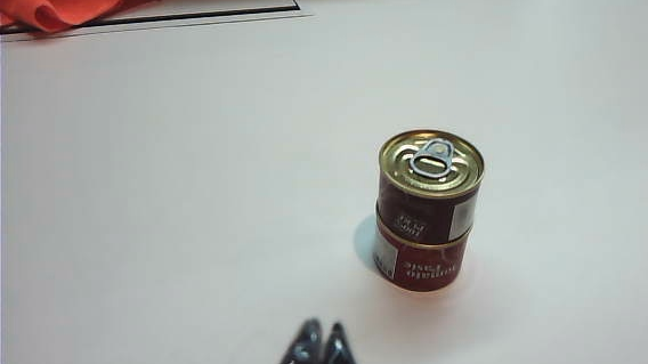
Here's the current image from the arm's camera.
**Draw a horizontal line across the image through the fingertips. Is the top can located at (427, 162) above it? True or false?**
true

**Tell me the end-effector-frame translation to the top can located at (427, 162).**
right: 0.035 m / down: 0.061 m / forward: 0.161 m

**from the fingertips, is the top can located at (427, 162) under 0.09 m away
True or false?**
false

